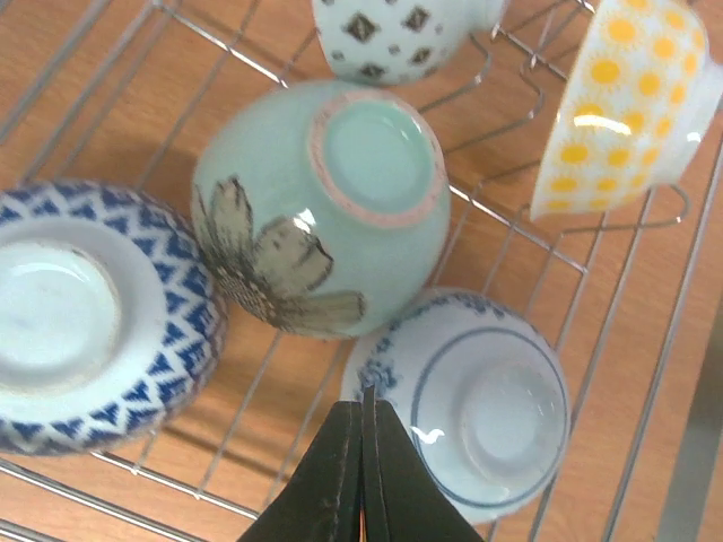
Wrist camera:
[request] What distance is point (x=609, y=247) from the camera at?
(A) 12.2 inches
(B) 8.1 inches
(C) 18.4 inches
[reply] (A)
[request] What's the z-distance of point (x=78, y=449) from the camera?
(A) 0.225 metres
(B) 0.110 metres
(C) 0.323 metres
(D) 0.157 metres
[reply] (D)
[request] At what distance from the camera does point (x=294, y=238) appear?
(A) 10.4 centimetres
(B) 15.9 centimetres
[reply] (B)
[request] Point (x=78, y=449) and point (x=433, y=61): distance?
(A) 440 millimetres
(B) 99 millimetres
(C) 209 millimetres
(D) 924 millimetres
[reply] (C)
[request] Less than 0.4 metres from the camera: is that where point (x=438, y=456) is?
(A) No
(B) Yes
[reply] (B)
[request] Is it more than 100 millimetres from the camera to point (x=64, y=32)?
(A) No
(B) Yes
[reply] (B)
